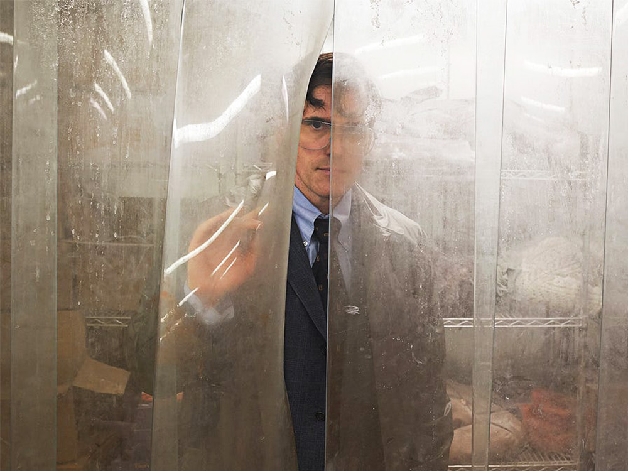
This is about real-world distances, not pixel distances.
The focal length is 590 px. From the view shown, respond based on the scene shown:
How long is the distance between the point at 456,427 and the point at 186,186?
69 centimetres

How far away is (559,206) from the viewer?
1143 mm

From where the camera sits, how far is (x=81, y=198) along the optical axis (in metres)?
1.09

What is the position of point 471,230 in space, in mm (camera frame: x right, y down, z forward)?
(302, -10, 1119)

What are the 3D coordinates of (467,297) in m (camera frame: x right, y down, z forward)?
(0.29, 0.12, 1.12)

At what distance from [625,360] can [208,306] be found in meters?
0.82

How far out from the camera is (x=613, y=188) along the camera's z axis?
1.15 metres

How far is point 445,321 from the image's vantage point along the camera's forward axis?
1124 mm

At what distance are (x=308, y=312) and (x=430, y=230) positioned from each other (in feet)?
1.06

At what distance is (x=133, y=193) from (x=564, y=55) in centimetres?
86

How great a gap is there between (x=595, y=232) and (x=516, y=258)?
168mm

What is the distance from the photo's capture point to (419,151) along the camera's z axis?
1.11 meters

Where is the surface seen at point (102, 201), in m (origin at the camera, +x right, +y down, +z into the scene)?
(-0.39, -0.06, 1.09)

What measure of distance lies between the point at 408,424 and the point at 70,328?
0.66 metres

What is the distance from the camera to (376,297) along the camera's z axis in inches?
43.8

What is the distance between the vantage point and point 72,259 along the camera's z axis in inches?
42.9

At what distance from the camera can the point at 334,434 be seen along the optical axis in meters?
1.10

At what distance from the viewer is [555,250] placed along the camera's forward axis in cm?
114
